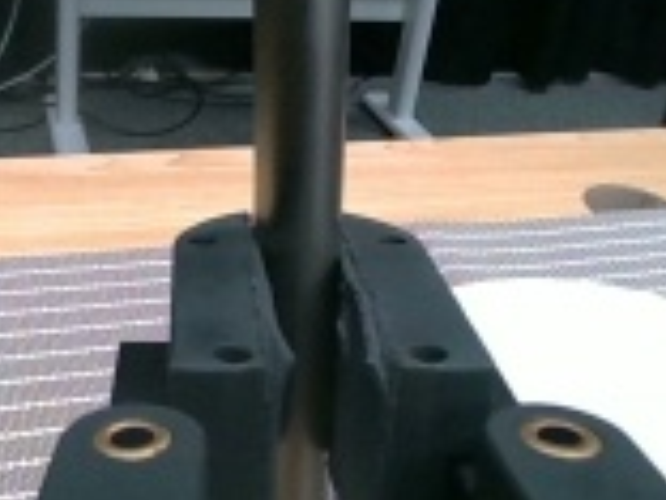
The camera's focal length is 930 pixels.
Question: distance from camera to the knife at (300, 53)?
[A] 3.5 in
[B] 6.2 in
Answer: [A] 3.5 in

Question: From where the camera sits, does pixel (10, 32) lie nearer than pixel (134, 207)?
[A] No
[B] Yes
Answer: [A] No

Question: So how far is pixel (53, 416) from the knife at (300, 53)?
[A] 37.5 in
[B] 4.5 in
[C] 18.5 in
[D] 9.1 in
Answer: [D] 9.1 in

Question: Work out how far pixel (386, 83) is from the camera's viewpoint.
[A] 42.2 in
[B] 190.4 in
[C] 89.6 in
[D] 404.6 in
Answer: [C] 89.6 in

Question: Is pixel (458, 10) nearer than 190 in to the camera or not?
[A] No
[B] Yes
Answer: [B] Yes

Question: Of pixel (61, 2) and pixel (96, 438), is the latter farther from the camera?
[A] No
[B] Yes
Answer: [A] No

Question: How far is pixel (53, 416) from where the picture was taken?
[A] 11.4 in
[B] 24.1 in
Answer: [A] 11.4 in

